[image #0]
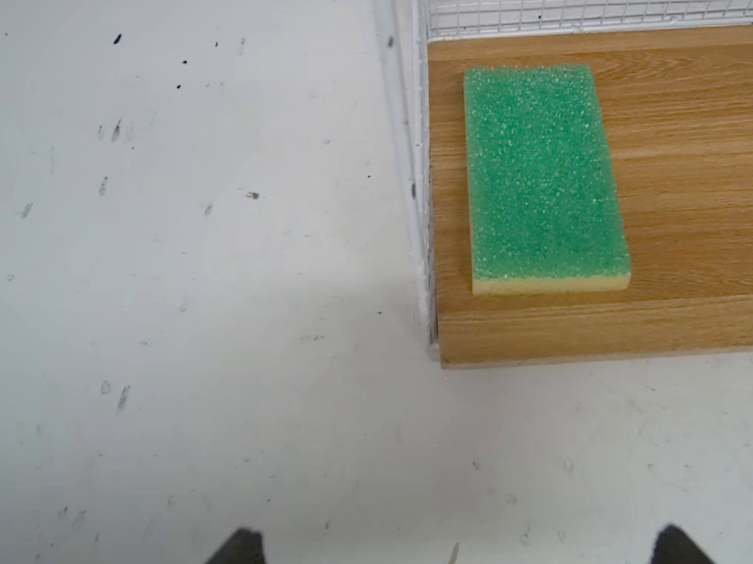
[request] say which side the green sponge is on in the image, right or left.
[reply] Right.
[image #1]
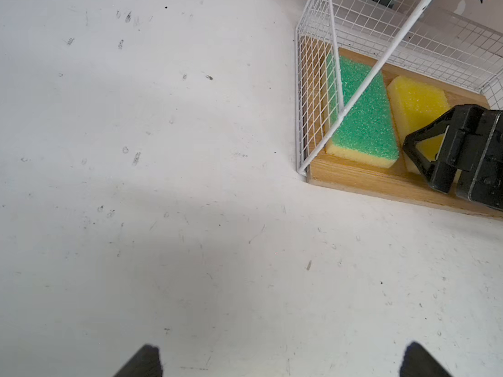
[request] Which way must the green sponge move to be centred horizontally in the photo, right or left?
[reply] Left.
